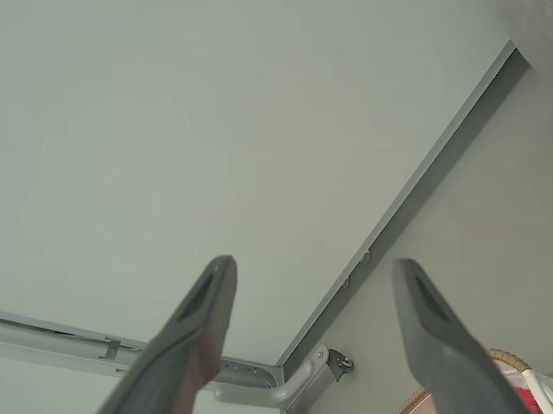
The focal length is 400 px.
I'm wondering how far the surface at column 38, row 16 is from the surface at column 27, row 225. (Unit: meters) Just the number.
0.361

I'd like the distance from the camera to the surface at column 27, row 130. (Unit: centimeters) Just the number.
64.0

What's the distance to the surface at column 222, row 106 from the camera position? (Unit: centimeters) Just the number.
65.9

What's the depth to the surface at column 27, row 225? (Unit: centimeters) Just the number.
72.9

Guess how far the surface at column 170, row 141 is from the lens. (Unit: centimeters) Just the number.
68.1

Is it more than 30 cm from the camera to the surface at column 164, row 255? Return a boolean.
True

